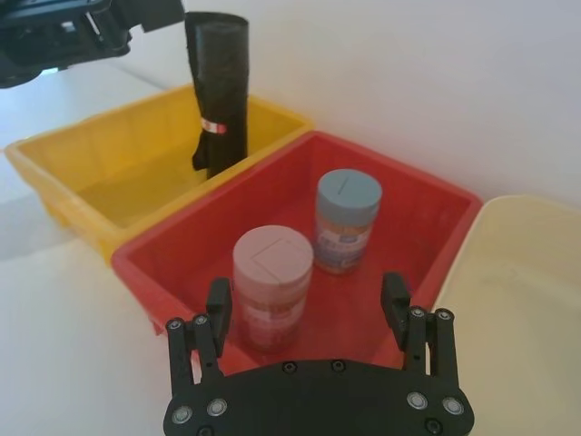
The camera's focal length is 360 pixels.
From the camera, how far is the surface at x=532, y=139 (millimetres)? Return JSON.
Answer: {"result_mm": 287}
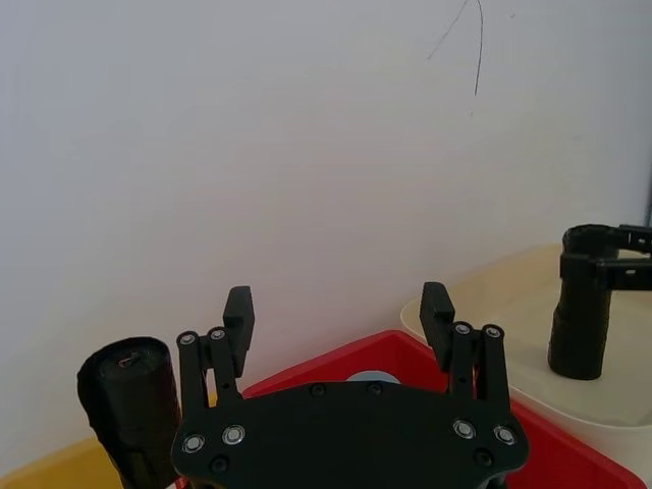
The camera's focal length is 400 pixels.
From the camera, how far is the surface at x=127, y=390 (millimetres)? Return JSON.
Answer: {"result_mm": 230}
